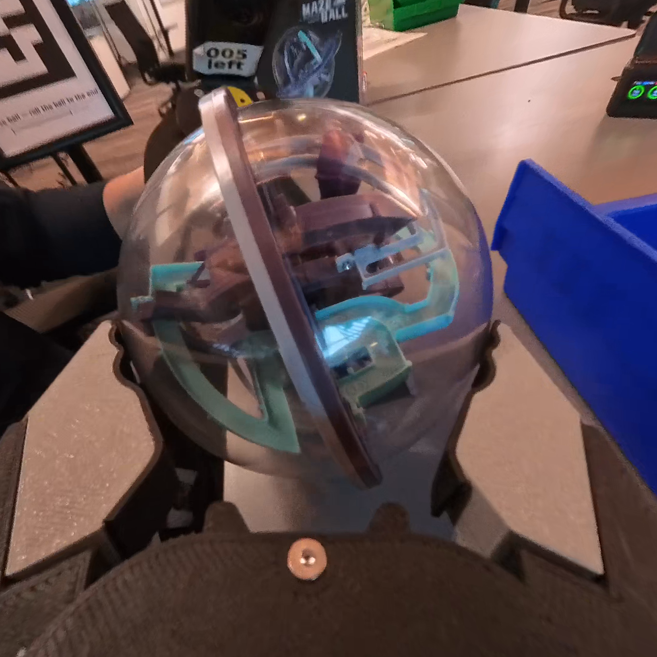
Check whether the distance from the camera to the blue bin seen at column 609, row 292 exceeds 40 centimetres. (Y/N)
N
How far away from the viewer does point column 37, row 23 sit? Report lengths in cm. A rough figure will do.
51 centimetres
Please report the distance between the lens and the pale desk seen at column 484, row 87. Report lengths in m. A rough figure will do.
0.58 metres
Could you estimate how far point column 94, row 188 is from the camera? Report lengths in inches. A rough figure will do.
13 inches
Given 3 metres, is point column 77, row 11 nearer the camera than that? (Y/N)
N
